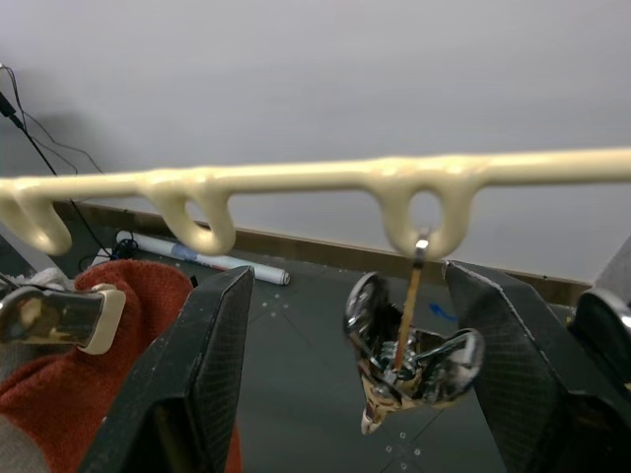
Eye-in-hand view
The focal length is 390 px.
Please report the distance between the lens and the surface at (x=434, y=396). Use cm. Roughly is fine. Around 8 centimetres.
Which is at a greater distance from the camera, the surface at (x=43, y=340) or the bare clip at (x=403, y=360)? The surface at (x=43, y=340).
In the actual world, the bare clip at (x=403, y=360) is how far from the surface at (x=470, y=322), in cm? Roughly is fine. Around 2 centimetres.
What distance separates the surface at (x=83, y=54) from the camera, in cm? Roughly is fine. Around 87 centimetres.
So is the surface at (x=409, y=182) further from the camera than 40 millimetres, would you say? Yes.
